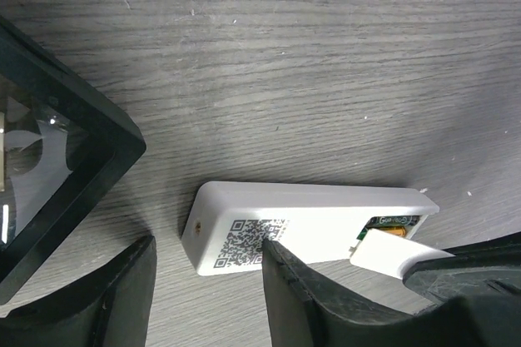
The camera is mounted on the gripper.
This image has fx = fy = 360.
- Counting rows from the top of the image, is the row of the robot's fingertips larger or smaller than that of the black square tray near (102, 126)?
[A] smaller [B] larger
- [B]
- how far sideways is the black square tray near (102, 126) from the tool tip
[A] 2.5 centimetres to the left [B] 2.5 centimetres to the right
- [A]
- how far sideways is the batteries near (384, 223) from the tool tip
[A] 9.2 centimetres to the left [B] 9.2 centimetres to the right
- [B]
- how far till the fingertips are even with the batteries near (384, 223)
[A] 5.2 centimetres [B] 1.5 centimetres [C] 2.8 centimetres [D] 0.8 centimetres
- [C]
